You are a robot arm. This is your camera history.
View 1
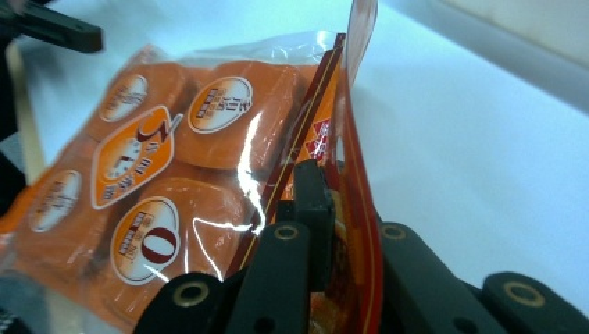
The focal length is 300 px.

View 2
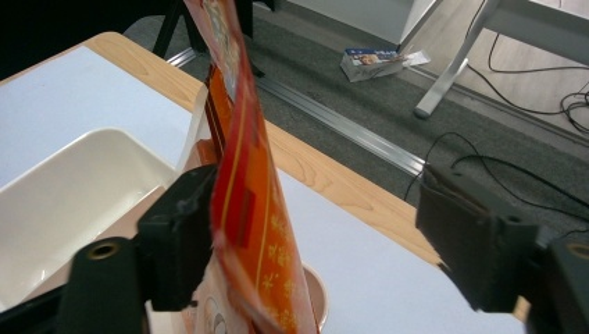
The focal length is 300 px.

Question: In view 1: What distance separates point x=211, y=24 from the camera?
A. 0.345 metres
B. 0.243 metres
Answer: B

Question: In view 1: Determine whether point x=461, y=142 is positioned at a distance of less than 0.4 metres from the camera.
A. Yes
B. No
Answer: A

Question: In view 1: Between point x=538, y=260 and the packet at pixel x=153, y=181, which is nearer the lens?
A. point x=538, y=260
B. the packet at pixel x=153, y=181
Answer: A

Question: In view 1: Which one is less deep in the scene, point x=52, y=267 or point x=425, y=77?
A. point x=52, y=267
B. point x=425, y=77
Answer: A

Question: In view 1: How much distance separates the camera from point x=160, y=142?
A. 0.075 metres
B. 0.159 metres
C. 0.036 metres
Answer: B

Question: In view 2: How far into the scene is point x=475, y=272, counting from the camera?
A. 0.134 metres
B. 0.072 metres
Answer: B

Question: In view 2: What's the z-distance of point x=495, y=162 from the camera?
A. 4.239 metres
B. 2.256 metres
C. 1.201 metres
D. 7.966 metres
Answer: C

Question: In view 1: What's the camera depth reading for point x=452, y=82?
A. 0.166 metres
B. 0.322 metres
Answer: A

